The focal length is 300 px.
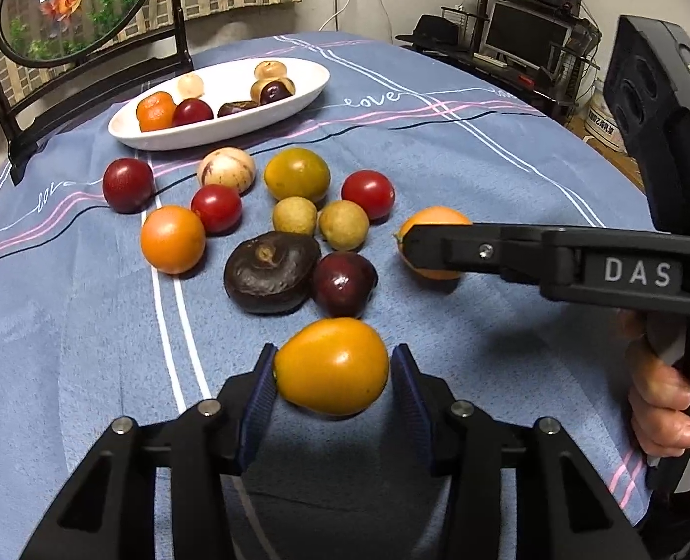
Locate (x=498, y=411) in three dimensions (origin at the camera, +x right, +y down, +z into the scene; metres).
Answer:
(0.068, 0.058, 0.112)

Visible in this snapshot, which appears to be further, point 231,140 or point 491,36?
point 491,36

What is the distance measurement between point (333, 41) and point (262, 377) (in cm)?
64.2

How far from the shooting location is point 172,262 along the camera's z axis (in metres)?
0.14

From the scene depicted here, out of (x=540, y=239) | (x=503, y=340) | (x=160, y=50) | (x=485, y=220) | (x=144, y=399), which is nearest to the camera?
(x=540, y=239)

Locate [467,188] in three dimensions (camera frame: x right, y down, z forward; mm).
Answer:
(93, -68, 209)

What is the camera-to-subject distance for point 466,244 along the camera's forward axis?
0.341 ft

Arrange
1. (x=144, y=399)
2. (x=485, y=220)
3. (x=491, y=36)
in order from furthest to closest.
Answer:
1. (x=491, y=36)
2. (x=485, y=220)
3. (x=144, y=399)

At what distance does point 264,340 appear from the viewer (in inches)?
5.32

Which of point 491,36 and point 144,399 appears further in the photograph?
point 491,36

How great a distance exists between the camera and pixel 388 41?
3.595ft

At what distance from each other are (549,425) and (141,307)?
0.614 feet

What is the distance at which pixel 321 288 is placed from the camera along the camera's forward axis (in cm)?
13.2

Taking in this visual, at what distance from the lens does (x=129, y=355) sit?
0.12 meters

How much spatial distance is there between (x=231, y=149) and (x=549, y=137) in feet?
1.22

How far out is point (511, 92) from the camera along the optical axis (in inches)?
31.91

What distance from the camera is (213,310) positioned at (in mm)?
143

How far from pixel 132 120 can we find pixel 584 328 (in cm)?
46.4

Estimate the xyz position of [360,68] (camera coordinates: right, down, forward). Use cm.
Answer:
(2.6, -31.3, 37.1)

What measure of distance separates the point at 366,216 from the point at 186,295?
0.355 ft

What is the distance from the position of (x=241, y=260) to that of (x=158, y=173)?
152 millimetres

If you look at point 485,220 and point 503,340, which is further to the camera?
point 485,220

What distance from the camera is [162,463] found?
61 millimetres
